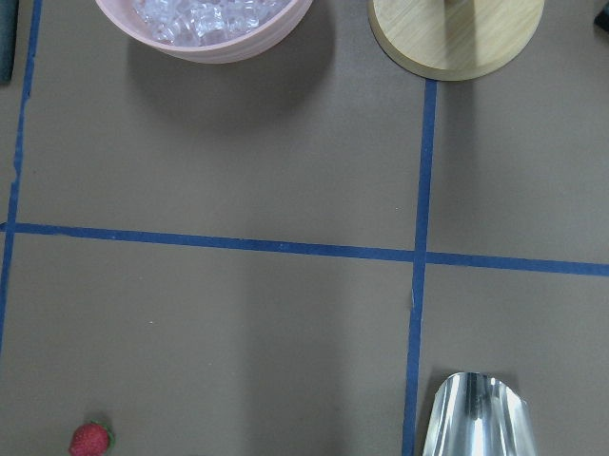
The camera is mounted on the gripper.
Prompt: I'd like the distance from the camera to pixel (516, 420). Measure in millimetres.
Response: Depth: 352 millimetres.

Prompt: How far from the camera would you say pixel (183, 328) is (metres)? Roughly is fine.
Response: The depth is 0.41 metres.

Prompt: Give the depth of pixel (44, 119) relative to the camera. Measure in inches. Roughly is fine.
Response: Estimated at 17 inches.

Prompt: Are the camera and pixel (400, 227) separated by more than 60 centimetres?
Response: nope

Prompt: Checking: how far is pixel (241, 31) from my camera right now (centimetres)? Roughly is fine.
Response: Approximately 37 centimetres.

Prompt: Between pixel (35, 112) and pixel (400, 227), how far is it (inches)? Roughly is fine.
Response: It comes to 15 inches.

